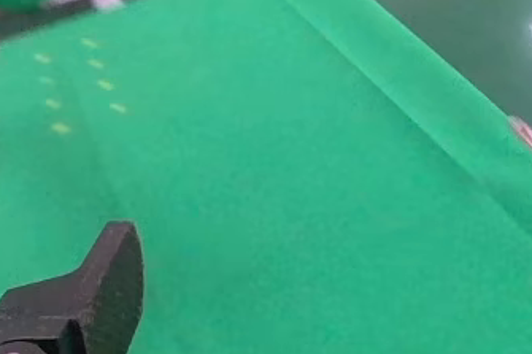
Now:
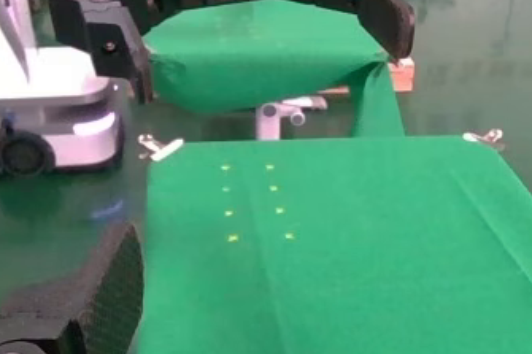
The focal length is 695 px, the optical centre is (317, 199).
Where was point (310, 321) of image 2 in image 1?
[152, 186]
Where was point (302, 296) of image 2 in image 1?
[140, 163]
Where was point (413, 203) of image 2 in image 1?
[241, 35]
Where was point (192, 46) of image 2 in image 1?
out of view
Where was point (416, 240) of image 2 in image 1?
[248, 71]
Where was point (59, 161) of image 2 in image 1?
out of view
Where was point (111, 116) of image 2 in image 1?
out of view
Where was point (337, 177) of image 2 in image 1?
[159, 31]
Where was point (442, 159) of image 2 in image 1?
out of view
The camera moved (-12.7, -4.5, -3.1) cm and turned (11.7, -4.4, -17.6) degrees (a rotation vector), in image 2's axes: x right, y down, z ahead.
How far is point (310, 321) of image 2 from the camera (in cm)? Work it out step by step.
Same point in image 1: (152, 186)
Lens distortion: small
Corrected for the turn = (152, 186) rotated by (-11.7, 4.4, 17.6) degrees = (195, 285)
Disparity in x = 195 - 310 = -115 px
Pixels from centre = 195 - 317 = -122 px
Depth = (focal length * move right - pixels from centre * move ahead) / disparity = (695 * (-12.7) - (-122) * (-3.1)) / (-115) = (-8826.5 - 378.2) / (-115) = -9204.7 / (-115) = 80.0 cm
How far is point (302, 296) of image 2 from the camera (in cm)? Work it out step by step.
Same point in image 1: (140, 163)
Lens distortion: small
Corrected for the turn = (140, 163) rotated by (-11.7, 4.4, 17.6) degrees = (192, 260)
Disparity in x = 192 - 302 = -110 px
Pixels from centre = 192 - 317 = -125 px
Depth = (focal length * move right - pixels from centre * move ahead) / disparity = (695 * (-12.7) - (-125) * (-3.1)) / (-110) = (-8826.5 - 387.5) / (-110) = -9214 / (-110) = 83.8 cm
